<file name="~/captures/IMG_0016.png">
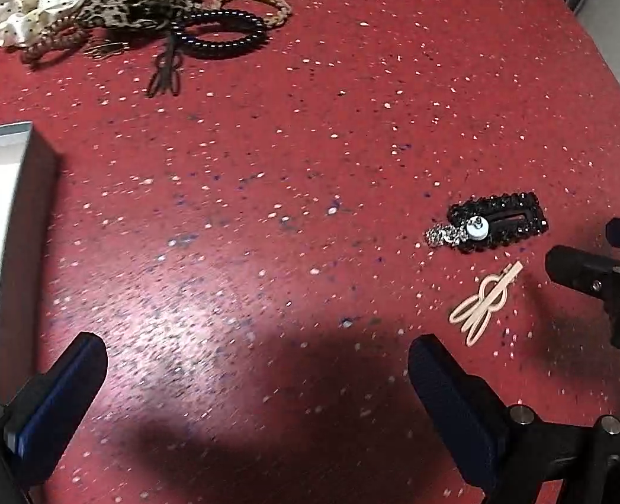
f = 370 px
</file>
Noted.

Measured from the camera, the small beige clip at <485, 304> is 18.2 centimeters away.
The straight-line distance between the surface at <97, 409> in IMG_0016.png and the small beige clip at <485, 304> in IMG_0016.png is 20.3 centimeters.
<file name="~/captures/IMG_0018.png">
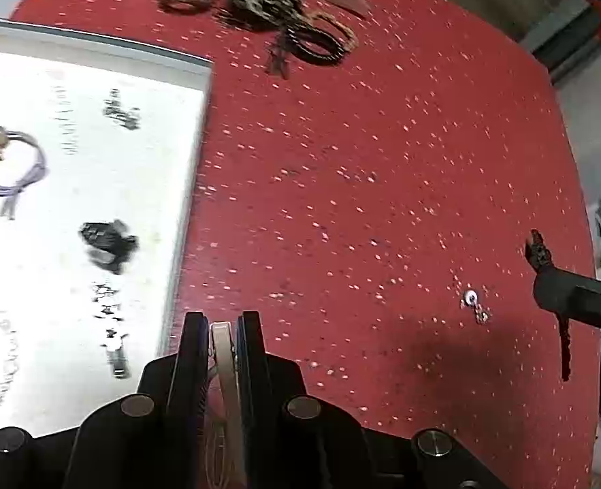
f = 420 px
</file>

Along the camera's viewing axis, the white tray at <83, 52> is 26.5 centimeters out.
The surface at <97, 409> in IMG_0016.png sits 13.9 centimeters from the camera.
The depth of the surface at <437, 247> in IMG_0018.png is 37.2 centimeters.
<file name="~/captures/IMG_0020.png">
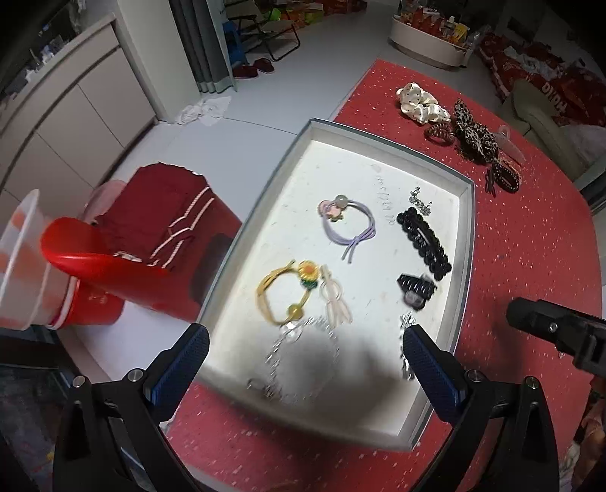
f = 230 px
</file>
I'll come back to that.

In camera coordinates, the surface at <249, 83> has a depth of 116.4 centimeters.
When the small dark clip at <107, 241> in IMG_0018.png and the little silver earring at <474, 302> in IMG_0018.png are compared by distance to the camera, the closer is the small dark clip.
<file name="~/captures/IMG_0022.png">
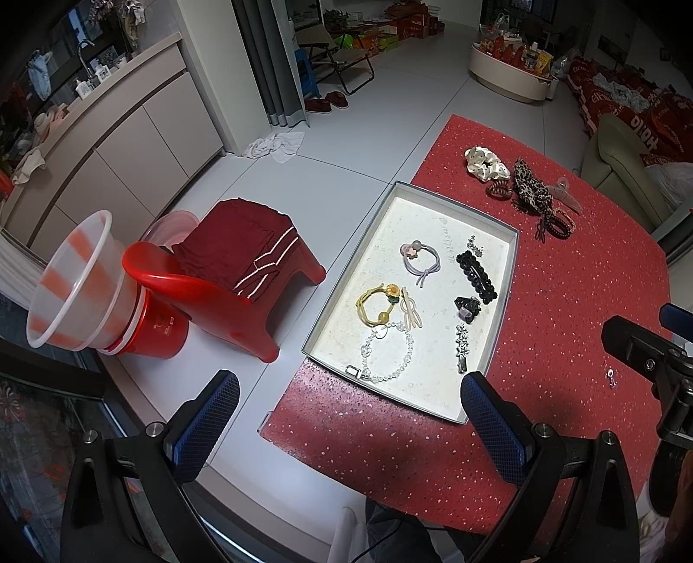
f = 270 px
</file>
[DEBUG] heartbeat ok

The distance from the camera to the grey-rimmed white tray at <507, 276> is 32.7 centimeters.
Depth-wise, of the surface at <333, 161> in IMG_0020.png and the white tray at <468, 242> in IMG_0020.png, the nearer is the white tray at <468, 242> in IMG_0020.png.
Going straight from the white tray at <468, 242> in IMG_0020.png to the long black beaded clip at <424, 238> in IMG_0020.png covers 4.9 centimeters.
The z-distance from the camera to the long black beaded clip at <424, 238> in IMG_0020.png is 21.8 centimeters.
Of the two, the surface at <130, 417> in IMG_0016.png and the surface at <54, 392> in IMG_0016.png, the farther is the surface at <130, 417> in IMG_0016.png.
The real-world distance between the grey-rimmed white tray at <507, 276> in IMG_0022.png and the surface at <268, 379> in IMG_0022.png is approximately 82.7 centimeters.
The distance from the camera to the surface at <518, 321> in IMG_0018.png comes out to 39.8 centimeters.
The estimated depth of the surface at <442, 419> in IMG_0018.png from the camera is 32.4 centimeters.
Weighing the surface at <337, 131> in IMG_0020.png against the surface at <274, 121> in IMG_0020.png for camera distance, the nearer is the surface at <337, 131> in IMG_0020.png.
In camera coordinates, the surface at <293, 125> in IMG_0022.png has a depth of 137.4 centimeters.
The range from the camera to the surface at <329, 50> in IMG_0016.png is 22.5 centimeters.
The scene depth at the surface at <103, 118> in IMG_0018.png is 27.0 centimeters.
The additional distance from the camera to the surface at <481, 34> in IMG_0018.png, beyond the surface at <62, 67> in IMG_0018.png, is 29.4 centimeters.
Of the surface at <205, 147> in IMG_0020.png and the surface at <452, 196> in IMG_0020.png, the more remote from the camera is the surface at <205, 147> in IMG_0020.png.
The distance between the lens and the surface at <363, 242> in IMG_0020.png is 22.3 centimeters.
